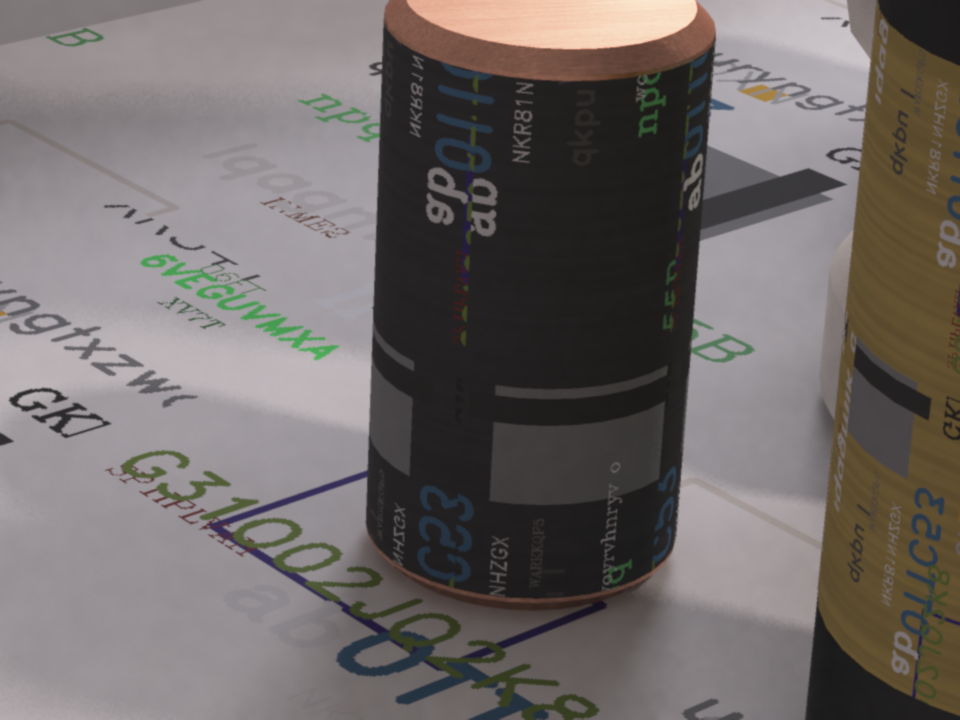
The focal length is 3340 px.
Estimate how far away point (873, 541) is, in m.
0.582
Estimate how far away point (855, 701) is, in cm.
59.6
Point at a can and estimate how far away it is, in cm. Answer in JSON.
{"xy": [535, 292], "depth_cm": 65.3}
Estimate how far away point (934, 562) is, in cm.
57.1
